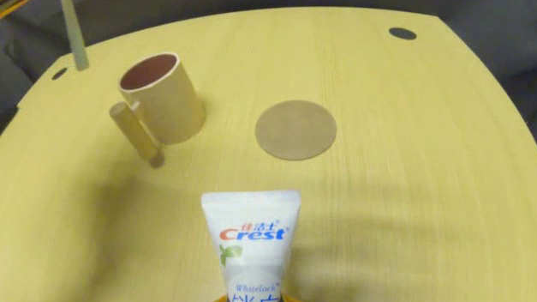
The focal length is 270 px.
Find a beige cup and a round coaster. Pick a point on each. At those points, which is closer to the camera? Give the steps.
Beige cup: at (163, 106), depth: about 25.2 cm
Round coaster: at (296, 123), depth: about 29.1 cm
Depths: 25.2 < 29.1
Answer: beige cup
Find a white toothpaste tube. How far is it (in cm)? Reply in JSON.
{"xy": [250, 215], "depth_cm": 12.9}
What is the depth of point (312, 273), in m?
0.209
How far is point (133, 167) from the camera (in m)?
0.294
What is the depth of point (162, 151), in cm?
29.9
